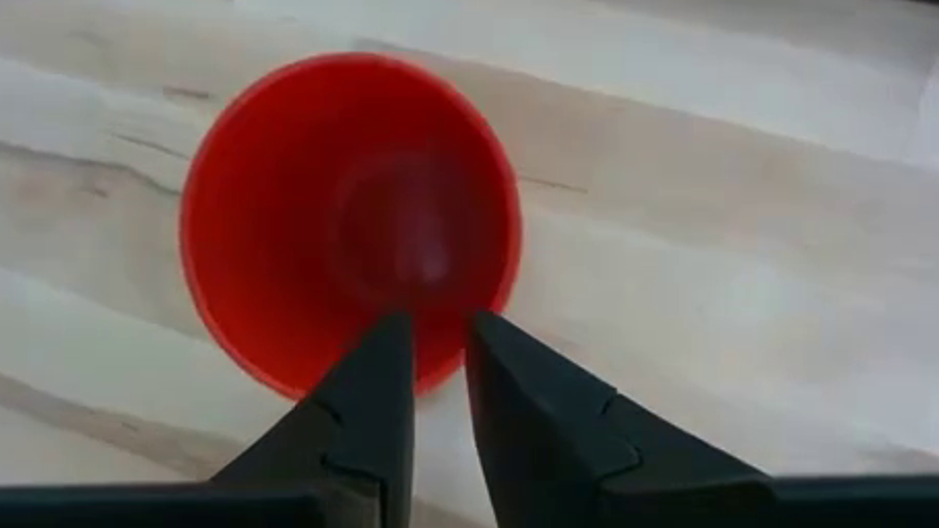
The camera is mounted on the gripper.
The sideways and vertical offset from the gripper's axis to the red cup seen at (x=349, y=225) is 1.0 inches left and 1.3 inches down.
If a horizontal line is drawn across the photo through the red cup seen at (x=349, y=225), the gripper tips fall below it.
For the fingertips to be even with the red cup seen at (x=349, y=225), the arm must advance 5.5 inches.
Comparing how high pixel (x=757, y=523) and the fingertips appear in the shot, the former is lower.
